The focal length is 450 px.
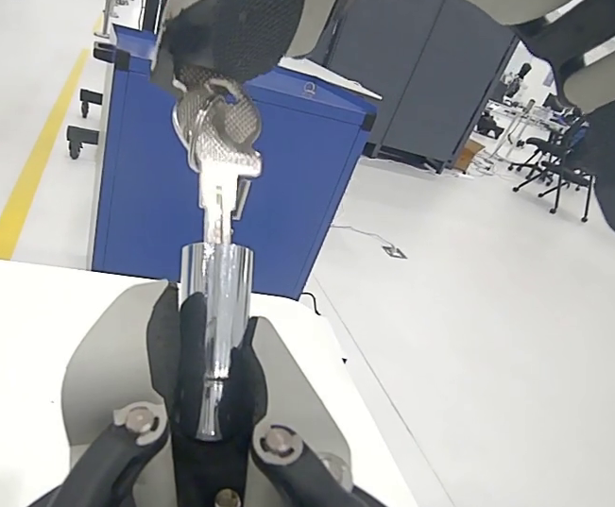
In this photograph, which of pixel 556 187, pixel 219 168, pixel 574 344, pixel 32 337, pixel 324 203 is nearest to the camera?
pixel 219 168

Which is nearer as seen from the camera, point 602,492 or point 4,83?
point 602,492

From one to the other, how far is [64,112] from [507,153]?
5.750m

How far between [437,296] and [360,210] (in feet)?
3.532

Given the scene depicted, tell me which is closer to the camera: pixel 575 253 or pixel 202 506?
pixel 202 506

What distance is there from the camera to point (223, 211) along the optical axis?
12.0 cm

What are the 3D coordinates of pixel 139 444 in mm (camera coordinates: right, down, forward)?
(-30, 35, 76)

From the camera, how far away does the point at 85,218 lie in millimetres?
1921

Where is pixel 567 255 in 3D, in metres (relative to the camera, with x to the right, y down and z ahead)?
(2.069, 0.033, 4.094)

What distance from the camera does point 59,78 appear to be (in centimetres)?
381.1

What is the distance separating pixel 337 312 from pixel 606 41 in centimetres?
199.7

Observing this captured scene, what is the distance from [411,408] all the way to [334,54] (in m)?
3.439

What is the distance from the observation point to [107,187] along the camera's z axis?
3.426ft

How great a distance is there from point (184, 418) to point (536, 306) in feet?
10.394

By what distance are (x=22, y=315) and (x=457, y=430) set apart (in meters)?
1.580

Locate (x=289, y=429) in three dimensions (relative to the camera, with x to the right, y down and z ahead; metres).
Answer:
(-0.003, 0.034, 0.087)

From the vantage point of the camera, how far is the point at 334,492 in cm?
7.6

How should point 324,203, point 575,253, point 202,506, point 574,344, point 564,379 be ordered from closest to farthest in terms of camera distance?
point 202,506
point 324,203
point 564,379
point 574,344
point 575,253

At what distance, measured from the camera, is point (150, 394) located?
8.5cm

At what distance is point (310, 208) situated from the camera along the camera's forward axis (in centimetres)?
127.1

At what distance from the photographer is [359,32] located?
4229 millimetres

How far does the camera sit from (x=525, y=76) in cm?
750.0

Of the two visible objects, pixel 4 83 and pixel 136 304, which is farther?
pixel 4 83
